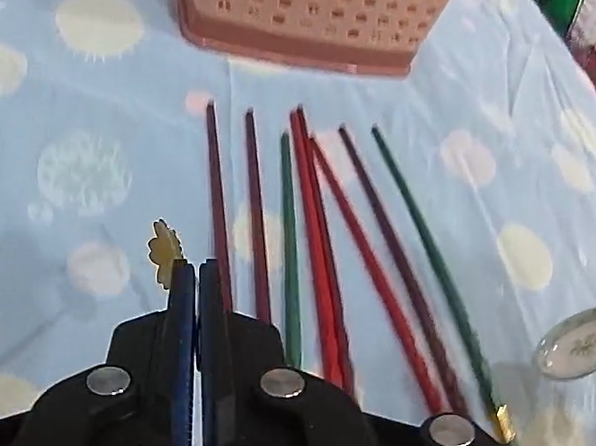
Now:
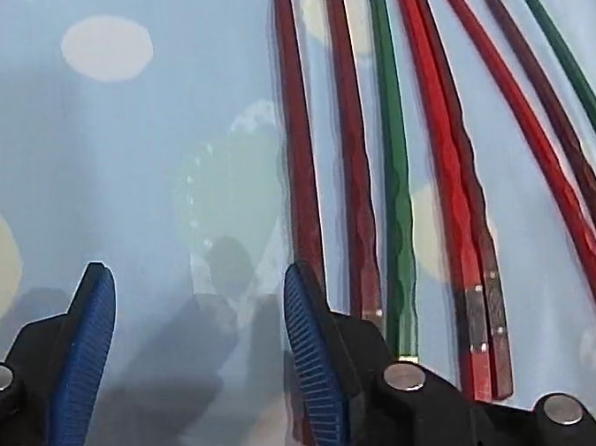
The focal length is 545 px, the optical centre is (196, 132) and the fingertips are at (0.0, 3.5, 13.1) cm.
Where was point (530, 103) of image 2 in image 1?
[398, 297]
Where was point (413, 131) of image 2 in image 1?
[307, 328]
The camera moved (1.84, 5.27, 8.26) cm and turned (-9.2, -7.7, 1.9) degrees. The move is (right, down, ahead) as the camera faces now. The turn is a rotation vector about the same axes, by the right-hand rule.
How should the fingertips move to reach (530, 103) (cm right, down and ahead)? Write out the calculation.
In image 1: (398, 297)
Lens distortion: too large to triangulate
Depth ≈ 18.4 cm
Right of the camera ≈ 13.0 cm
Down from the camera ≈ -1.1 cm
From the fingertips = (right, down, depth) - fingertips = (13.0, -1.1, 18.4) - (0.0, 3.5, 13.1) = (13.0, -4.6, 5.3) cm
Between the fingers? no
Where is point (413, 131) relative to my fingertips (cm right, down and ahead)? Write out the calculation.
In image 1: (307, 328)
Lens distortion: too large to triangulate
Depth ≈ 17.3 cm
Right of the camera ≈ 7.3 cm
Down from the camera ≈ 0.0 cm
From the fingertips = (right, down, depth) - fingertips = (7.3, 0.0, 17.3) - (0.0, 3.5, 13.1) = (7.3, -3.5, 4.2) cm
Between the fingers? no
